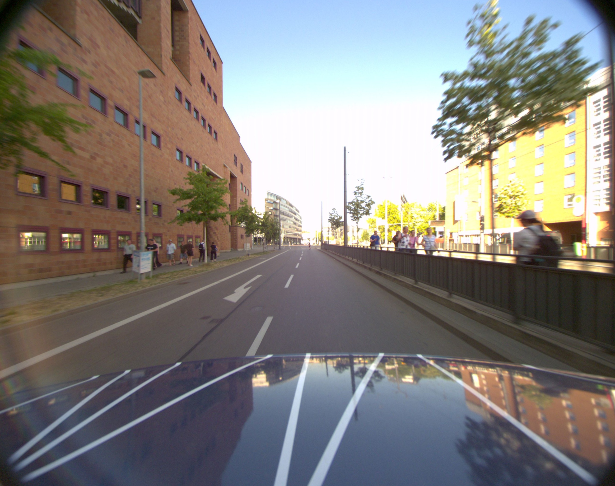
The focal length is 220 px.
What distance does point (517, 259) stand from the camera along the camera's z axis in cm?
302

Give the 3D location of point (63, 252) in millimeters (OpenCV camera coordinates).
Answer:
(-9754, 271, 8577)

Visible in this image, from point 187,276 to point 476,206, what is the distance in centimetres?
5505

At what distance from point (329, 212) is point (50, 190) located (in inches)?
911

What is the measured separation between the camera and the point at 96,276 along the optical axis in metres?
9.82

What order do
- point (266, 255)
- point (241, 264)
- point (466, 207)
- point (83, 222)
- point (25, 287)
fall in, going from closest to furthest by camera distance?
point (25, 287) < point (83, 222) < point (241, 264) < point (266, 255) < point (466, 207)

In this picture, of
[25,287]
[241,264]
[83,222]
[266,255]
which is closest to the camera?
[25,287]

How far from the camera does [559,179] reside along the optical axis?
1195 inches

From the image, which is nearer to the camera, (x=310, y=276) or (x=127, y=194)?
(x=310, y=276)

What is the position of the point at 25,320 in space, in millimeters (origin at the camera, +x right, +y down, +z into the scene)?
(-6484, 1720, 4953)

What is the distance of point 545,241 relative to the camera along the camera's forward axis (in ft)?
9.39

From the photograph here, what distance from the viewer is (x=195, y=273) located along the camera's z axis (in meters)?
11.9

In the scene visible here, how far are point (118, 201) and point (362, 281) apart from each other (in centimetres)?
1413

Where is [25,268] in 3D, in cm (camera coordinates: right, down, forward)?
(-967, 80, 736)

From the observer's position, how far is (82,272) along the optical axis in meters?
9.19

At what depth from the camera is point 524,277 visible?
9.36ft

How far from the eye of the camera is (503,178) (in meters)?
39.0

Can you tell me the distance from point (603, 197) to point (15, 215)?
4889 cm

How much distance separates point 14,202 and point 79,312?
17.2 feet

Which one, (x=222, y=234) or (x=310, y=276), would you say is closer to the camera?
(x=310, y=276)

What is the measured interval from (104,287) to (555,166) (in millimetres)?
50158

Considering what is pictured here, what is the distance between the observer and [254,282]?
9.58m
